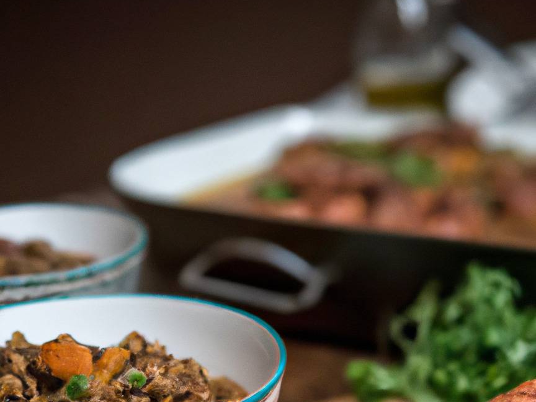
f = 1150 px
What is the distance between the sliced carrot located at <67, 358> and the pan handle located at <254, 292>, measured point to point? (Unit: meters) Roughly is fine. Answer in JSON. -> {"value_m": 0.20}
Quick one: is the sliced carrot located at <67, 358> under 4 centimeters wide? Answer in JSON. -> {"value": true}
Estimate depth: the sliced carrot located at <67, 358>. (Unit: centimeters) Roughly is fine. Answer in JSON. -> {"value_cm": 50}
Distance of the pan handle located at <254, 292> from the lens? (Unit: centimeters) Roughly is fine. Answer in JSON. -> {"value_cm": 69}
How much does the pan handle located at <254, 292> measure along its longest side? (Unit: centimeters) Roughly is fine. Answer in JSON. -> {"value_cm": 9}
